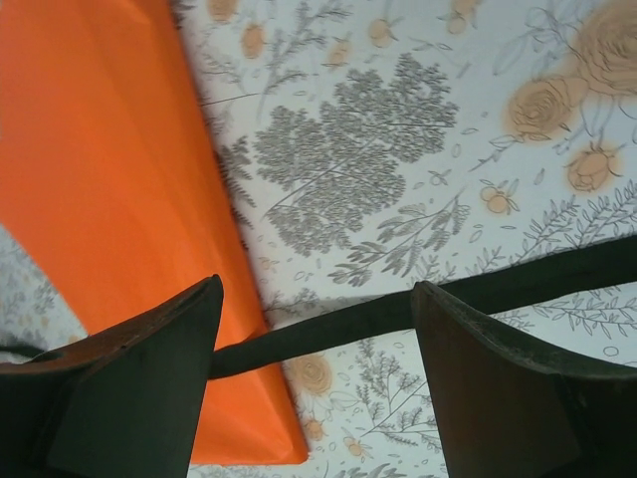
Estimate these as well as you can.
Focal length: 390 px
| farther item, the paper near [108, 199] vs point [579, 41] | paper near [108, 199] |
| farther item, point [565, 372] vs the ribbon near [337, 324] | ribbon near [337, 324] |
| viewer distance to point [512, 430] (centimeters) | 7 |
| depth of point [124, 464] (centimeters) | 8 |
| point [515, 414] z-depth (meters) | 0.07 |
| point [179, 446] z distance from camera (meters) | 0.11 |
